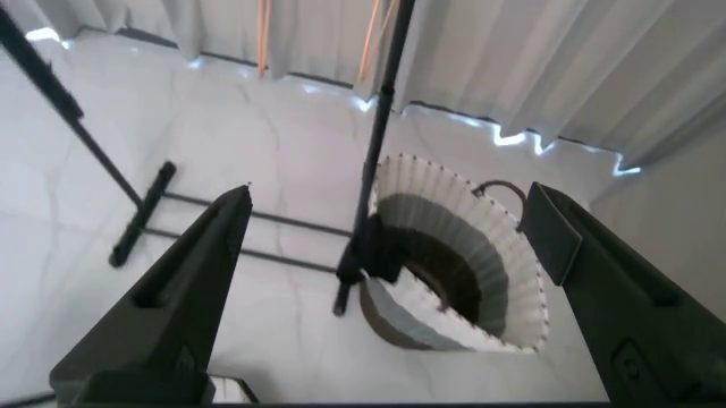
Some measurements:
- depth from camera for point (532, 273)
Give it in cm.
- 82.6 cm
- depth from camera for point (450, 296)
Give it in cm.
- 107.8 cm
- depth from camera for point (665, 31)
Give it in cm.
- 113.0 cm
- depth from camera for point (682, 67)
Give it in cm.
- 121.4 cm
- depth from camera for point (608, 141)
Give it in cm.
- 156.1 cm
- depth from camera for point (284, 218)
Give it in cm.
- 128.9 cm
